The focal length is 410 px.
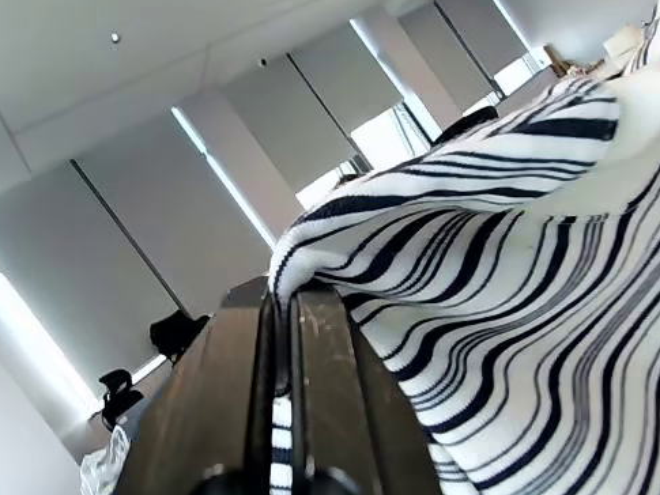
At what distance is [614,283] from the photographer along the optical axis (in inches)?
5.56

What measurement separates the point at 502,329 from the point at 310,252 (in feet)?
0.255

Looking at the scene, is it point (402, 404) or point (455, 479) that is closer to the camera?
point (402, 404)

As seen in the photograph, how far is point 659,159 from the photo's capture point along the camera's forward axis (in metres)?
0.126

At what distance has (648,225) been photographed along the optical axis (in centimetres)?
13.4

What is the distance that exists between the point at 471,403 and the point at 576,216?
0.066m

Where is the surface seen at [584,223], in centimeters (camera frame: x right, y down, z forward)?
(7.8, -0.7, 13.4)

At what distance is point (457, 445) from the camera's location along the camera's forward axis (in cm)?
11.3

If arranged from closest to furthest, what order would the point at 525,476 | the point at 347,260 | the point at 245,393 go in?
the point at 245,393
the point at 347,260
the point at 525,476

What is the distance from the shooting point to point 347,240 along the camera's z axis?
0.292ft

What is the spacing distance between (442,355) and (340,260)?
49 millimetres

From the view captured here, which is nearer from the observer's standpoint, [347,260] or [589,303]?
[347,260]

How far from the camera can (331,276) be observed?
0.090 meters

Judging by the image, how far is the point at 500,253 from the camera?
0.414ft

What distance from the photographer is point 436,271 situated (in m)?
0.113

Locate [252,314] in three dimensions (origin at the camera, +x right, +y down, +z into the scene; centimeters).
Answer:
(-1.4, 1.3, 7.5)

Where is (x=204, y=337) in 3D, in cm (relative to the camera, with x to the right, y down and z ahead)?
(-2.2, 1.6, 6.9)

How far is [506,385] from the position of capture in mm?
125

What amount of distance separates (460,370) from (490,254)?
0.035 metres

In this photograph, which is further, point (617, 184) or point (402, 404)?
point (617, 184)

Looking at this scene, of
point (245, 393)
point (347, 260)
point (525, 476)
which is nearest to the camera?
point (245, 393)

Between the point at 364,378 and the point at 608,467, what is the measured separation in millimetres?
123

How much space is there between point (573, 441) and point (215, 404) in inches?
4.84
